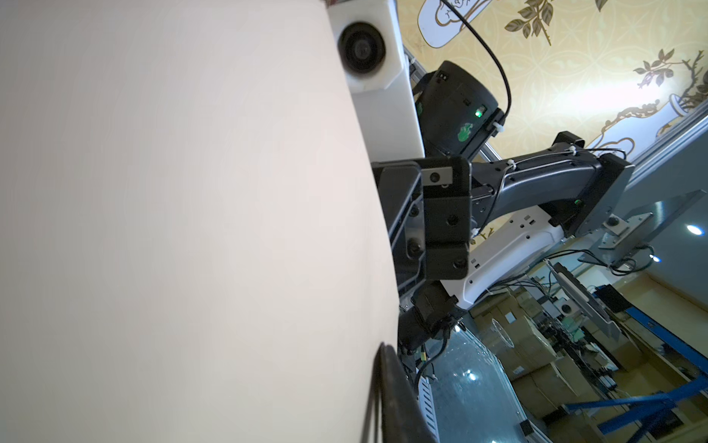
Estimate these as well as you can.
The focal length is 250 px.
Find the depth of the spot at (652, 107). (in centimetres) 60.6
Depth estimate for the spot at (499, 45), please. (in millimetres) 612
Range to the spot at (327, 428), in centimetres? 6.2
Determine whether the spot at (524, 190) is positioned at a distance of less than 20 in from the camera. yes
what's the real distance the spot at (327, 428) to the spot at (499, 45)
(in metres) 0.804
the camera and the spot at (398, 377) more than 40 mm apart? yes
